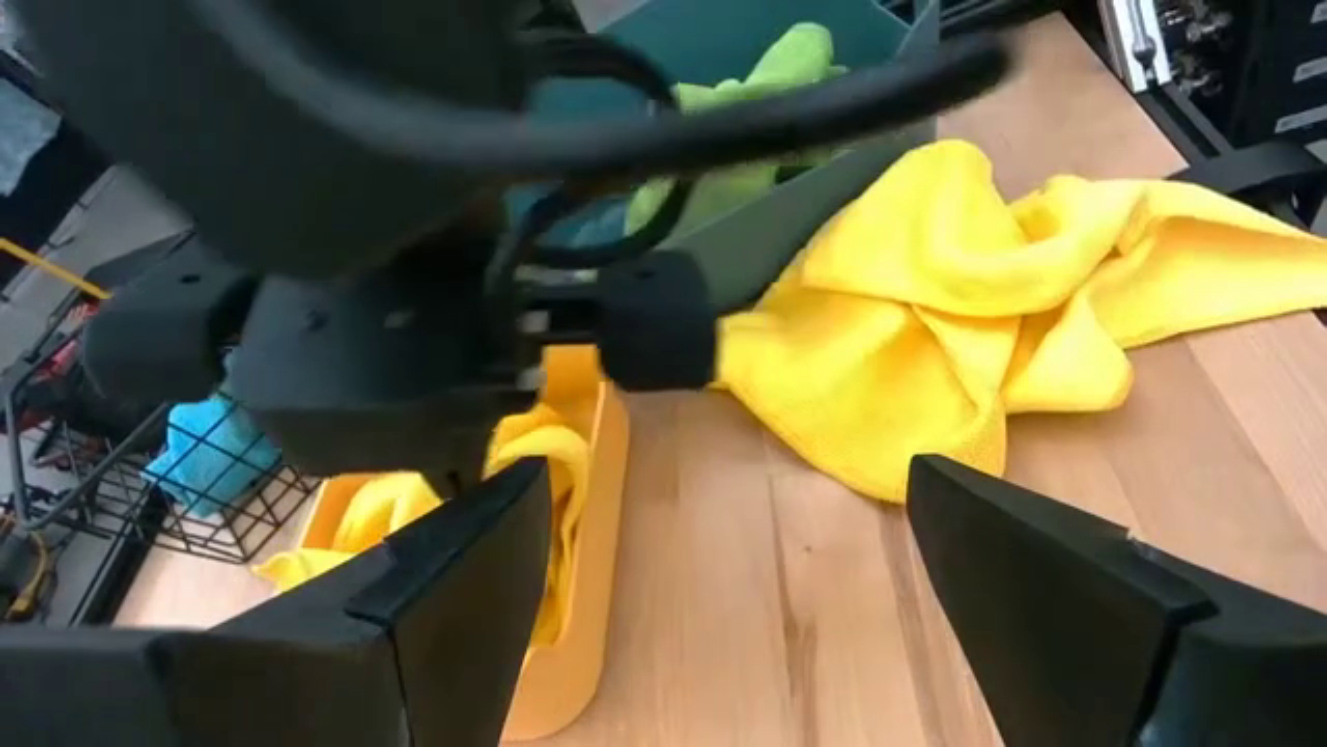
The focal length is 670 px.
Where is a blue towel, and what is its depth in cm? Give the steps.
Location: (214, 459)
Edges: (171, 427), (250, 487)
Apparent span = √((250 − 171)² + (487 − 427)²) = 99 px
Physical span ≈ 6.4 cm
Distance = focal length × physical span ÷ apparent span = 670 × 6.4 ÷ 99 = 43.3 cm
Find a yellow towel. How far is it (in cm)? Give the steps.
Location: (956, 312)
Edges: (758, 415), (1198, 187)
Apparent span = √((1198 − 758)² + (415 − 187)²) = 496 px
Physical span ≈ 22.1 cm
Distance = focal length × physical span ÷ apparent span = 670 × 22.1 ÷ 496 = 29.9 cm
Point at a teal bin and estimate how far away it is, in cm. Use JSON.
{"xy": [708, 38], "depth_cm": 43.9}
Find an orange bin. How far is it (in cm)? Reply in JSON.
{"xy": [565, 665], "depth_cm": 27.2}
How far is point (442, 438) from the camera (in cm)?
16.0
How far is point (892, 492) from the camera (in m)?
0.29
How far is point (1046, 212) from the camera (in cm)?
30.6
